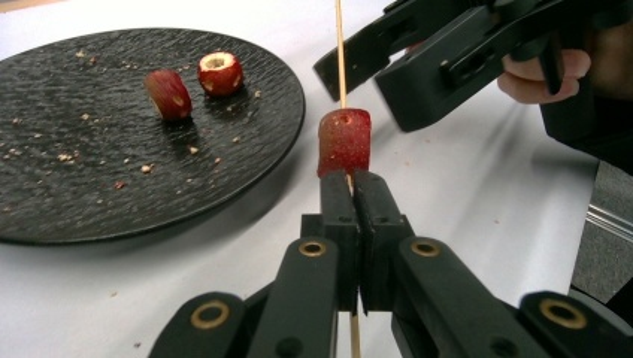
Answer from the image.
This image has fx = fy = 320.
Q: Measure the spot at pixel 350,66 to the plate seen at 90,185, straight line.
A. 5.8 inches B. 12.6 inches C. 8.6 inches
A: A
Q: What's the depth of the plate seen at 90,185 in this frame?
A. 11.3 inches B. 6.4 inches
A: B
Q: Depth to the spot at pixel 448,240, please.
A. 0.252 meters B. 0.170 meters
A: B
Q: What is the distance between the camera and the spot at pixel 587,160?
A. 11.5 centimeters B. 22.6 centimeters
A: B
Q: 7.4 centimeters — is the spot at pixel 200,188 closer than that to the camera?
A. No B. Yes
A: A
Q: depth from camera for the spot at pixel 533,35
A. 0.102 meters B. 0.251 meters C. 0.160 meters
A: A
